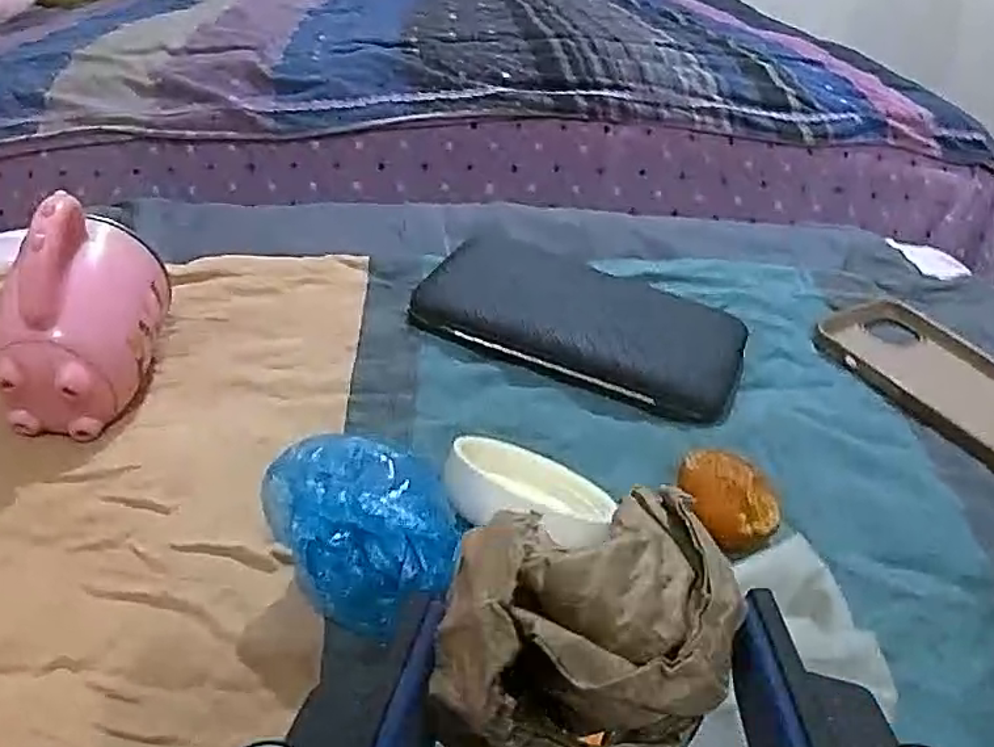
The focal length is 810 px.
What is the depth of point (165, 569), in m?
0.242
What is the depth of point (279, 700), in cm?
21.3
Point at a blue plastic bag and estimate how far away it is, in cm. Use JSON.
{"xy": [365, 519], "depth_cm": 22.5}
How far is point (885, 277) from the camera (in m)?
0.484
